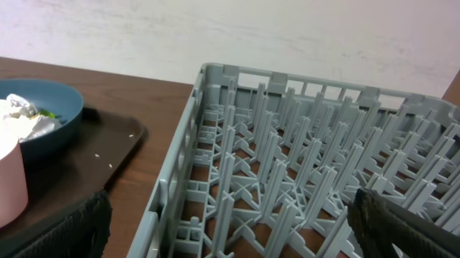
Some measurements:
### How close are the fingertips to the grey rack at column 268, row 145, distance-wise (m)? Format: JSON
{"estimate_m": 0.209}

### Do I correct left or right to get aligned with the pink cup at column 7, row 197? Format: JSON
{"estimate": "left"}

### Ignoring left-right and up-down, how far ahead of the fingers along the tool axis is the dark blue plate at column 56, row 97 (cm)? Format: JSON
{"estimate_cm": 31.4}

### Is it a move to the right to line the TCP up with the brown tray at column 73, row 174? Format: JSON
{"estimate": false}

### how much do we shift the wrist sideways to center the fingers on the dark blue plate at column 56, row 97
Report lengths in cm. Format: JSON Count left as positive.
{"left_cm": 28.8}

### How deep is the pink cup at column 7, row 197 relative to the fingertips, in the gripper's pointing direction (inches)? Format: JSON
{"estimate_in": 4.3}

